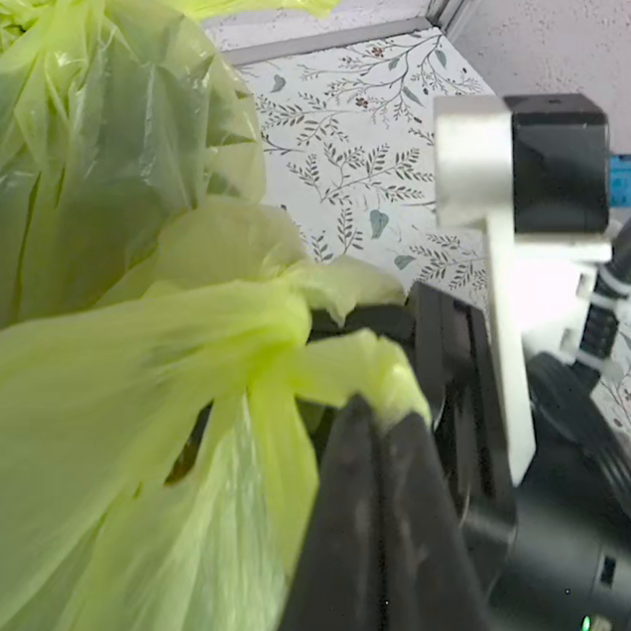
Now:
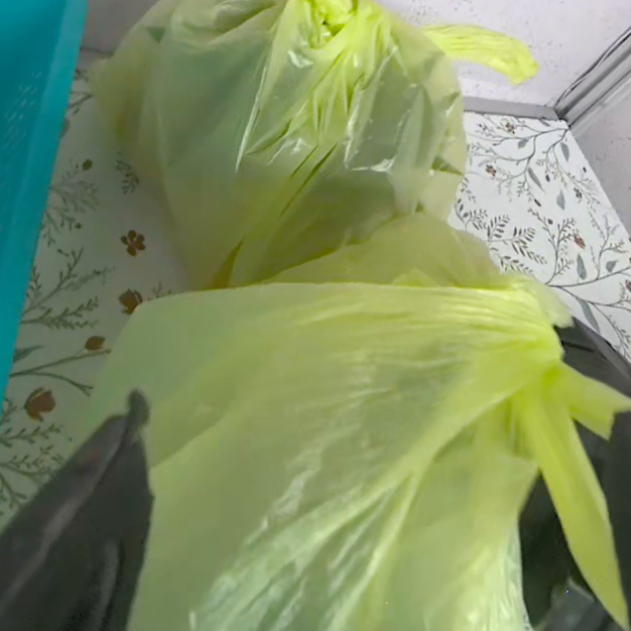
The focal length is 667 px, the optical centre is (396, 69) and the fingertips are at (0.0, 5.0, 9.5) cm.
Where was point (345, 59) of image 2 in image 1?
[45, 61]
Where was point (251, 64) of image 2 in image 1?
out of view
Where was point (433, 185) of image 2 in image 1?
[224, 161]
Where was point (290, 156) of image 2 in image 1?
[8, 193]
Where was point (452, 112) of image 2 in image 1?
[214, 78]
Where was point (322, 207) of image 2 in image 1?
[84, 233]
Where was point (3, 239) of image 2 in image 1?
out of view
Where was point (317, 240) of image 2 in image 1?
[93, 269]
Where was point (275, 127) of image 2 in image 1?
out of view
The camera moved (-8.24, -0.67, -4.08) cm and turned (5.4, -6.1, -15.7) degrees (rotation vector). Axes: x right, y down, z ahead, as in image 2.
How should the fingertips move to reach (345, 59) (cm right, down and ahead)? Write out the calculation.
Match in image 1: (45, 61)
Lens distortion: small
With the camera's turn undone = (45, 61) rotated by (-5.4, 6.1, 15.7) degrees = (137, 41)
Shift in x = 137 - 345 = -208 px
Pixels from centre = 137 - 396 = -259 px
Depth = (focal length * move right - pixels from centre * move ahead) / shift = (667 * (-8.24) - (-259) * (-4.08)) / (-208) = (-5496.08 - 1056.72) / (-208) = -6552.8 / (-208) = 31.5 cm
Right of the camera = (x - centre x) * depth / focal length = (345 - 396) * 31.5 / 667 = -2.4 cm
Down from the camera = (y - centre y) * depth / focal length = (59 - 69) * 31.5 / 667 = -0.5 cm
From the fingertips = (right, down, depth) - fingertips = (-2.4, -0.5, 31.5) - (0.0, 5.0, 9.5) = (-2.4, -5.5, 22.0) cm
Between the fingers? no
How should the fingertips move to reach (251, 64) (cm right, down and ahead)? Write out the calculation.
Match in image 1: out of view, so can't triangulate
Estimated depth ~ 30.7 cm
Right of the camera = (x - centre x) * depth / focal length = (251 - 396) * 30.7 / 667 = -6.7 cm
Down from the camera = (y - centre y) * depth / focal length = (64 - 69) * 30.7 / 667 = -0.2 cm
From the fingertips = (right, down, depth) - fingertips = (-6.7, -0.2, 30.7) - (0.0, 5.0, 9.5) = (-6.7, -5.2, 21.2) cm
Between the fingers? no
